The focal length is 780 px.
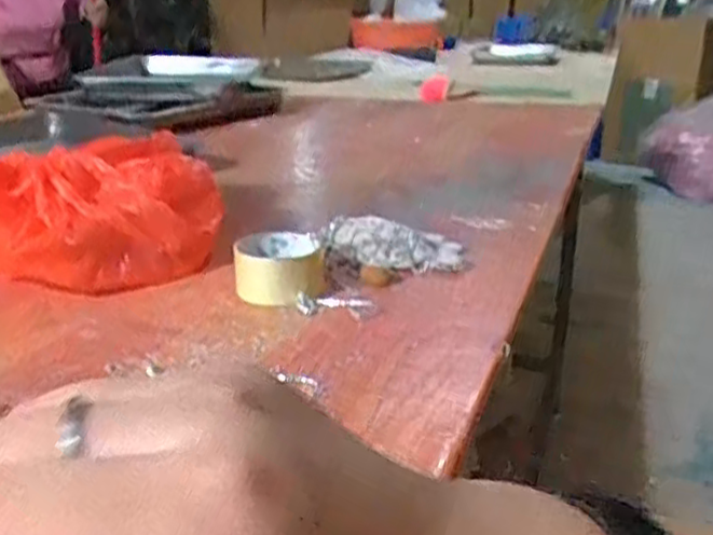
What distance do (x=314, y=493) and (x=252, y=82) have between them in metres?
1.963

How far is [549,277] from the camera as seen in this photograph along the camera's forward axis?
2211mm

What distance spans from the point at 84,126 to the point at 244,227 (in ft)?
1.845

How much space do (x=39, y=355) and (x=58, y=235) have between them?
0.136m

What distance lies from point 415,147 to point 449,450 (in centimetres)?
80.7

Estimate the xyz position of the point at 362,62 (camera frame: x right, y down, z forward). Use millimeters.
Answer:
(24, -753, 2862)

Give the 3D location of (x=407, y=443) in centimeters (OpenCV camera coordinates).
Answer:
(3.3, 11.4, 50.5)

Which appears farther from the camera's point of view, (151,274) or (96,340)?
(151,274)

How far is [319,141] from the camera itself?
136.4 centimetres

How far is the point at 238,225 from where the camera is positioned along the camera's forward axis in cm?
107.2

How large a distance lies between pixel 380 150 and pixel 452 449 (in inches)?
31.41

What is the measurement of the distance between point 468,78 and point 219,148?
2.964ft

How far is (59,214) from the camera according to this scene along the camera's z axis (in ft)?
2.415

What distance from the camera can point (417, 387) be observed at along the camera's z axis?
55.7cm

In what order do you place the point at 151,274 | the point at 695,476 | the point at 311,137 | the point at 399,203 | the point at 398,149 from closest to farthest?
the point at 151,274 → the point at 399,203 → the point at 398,149 → the point at 311,137 → the point at 695,476

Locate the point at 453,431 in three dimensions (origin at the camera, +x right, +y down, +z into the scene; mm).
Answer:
(62, 105, 498)

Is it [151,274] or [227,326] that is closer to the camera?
[227,326]

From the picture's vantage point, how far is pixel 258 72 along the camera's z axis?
2060mm

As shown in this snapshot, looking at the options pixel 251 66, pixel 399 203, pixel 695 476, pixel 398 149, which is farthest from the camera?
pixel 251 66

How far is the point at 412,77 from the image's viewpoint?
2.441 m

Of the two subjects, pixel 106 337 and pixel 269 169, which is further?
pixel 269 169

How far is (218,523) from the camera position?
0.139 meters

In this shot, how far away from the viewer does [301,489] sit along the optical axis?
151 mm
